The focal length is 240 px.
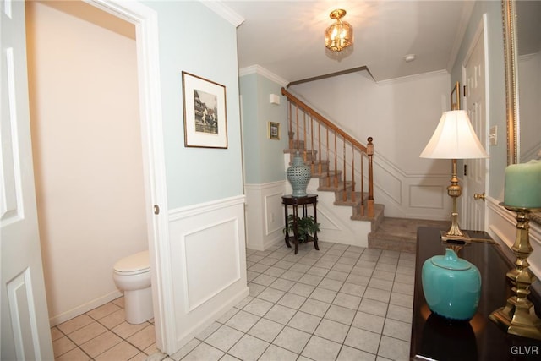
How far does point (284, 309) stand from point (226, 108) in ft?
5.69

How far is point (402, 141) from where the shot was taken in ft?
13.4

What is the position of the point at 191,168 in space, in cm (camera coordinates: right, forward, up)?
(-56, 171, 8)

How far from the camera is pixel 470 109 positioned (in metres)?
2.28

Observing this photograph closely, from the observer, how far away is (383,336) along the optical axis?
5.32 ft

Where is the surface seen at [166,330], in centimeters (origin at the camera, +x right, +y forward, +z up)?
(-66, 154, -96)

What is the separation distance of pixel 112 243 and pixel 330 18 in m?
2.87

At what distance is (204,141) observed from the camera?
5.92 ft

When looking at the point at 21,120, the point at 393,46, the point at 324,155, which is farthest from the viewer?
the point at 324,155

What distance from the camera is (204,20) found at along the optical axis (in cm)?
184

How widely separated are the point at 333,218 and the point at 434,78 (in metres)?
2.73

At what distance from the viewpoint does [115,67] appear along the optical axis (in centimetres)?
225

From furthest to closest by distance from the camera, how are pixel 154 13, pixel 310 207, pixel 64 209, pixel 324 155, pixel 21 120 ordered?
pixel 324 155 > pixel 310 207 > pixel 64 209 > pixel 154 13 > pixel 21 120

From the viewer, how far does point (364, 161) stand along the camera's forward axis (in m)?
4.26

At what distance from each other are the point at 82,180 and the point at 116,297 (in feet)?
3.66

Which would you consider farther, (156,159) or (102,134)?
(102,134)

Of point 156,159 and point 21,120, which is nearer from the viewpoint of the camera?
point 21,120

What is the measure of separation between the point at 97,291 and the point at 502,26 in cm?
339

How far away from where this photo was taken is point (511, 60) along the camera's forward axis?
44.4 inches

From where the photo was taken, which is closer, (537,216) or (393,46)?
(537,216)

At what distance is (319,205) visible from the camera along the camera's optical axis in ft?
12.1

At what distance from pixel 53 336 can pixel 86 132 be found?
1.57 meters

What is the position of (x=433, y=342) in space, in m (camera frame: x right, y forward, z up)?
(0.44, 0.65, -0.44)
